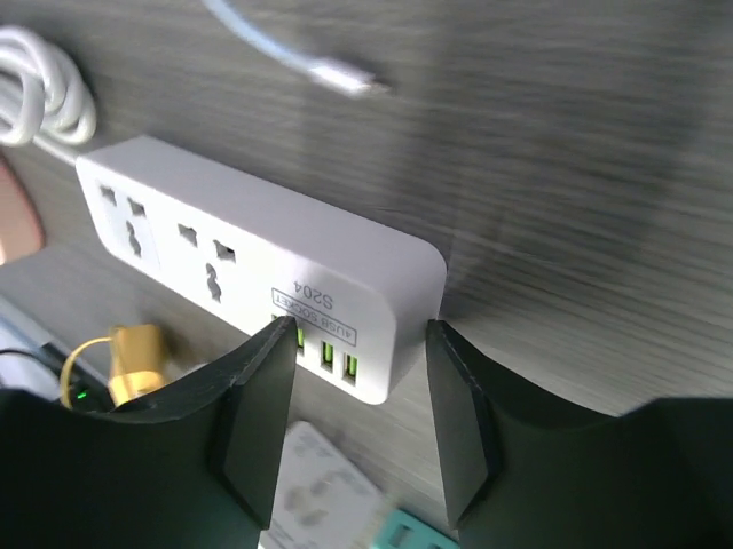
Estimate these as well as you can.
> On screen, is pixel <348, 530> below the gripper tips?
Yes
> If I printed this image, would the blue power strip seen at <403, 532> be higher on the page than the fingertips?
No
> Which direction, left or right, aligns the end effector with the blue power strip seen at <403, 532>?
Right
